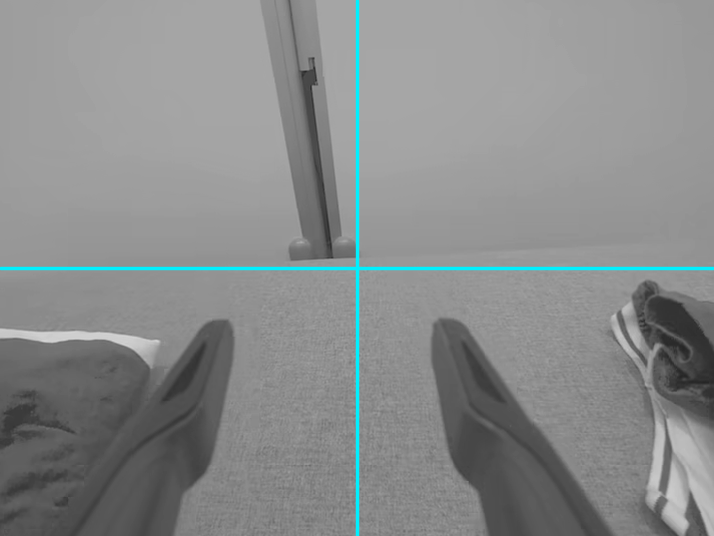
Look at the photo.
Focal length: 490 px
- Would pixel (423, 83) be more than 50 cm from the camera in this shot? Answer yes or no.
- Yes.
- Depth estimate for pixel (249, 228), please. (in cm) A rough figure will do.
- I'd estimate 81 cm.
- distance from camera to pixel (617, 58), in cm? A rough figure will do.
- Close to 65 cm.
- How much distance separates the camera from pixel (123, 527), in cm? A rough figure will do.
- Depth: 6 cm.
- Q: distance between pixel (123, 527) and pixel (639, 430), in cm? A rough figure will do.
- Straight line: 26 cm.
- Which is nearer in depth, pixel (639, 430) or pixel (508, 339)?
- I'd say pixel (639, 430).
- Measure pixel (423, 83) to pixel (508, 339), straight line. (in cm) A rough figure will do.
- Somewhere around 46 cm.
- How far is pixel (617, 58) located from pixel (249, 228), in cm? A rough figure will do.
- Estimated: 57 cm.
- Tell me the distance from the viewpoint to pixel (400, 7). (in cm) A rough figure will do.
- Maybe 63 cm.
